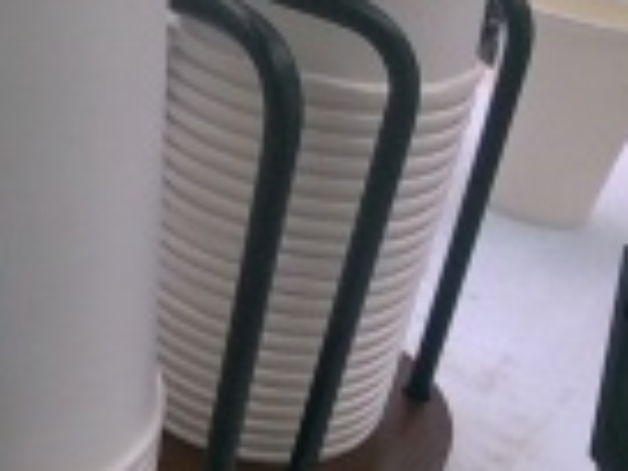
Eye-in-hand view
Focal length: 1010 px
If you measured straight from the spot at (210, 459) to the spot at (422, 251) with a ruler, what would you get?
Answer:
About 79 mm
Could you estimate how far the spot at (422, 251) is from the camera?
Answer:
About 250 mm
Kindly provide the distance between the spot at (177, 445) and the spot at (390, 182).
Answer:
About 91 mm
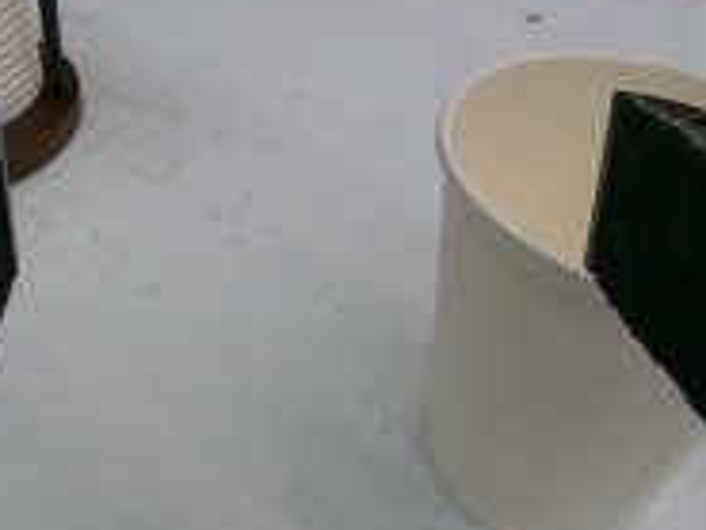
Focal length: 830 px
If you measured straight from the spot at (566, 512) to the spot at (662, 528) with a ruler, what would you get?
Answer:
About 35 mm
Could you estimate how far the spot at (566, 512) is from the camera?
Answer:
About 186 mm
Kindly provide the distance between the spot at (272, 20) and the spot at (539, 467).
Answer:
About 260 mm
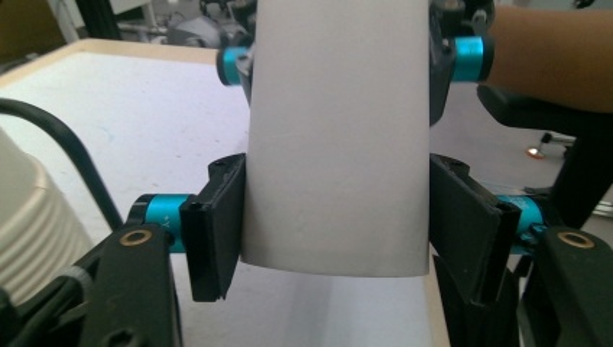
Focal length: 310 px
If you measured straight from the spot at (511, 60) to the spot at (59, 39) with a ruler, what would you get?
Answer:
About 2713 mm
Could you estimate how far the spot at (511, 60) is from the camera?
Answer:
About 276 mm
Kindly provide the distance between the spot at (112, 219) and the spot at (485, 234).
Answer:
About 151 mm
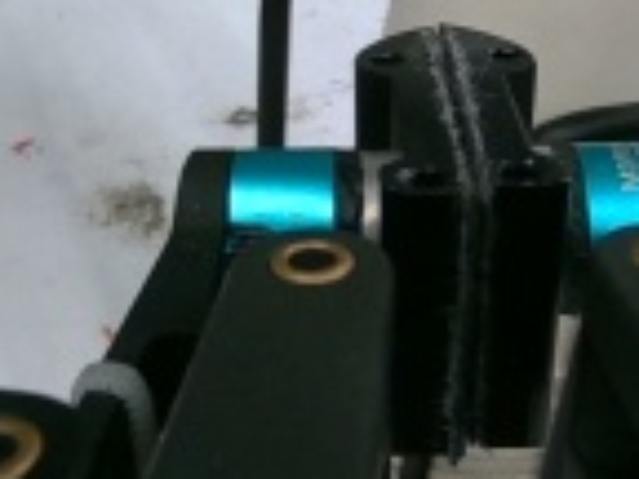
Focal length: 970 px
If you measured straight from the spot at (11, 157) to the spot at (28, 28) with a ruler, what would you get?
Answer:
About 90 mm
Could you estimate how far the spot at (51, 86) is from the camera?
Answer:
About 366 mm
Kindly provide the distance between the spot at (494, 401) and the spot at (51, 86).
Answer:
About 309 mm
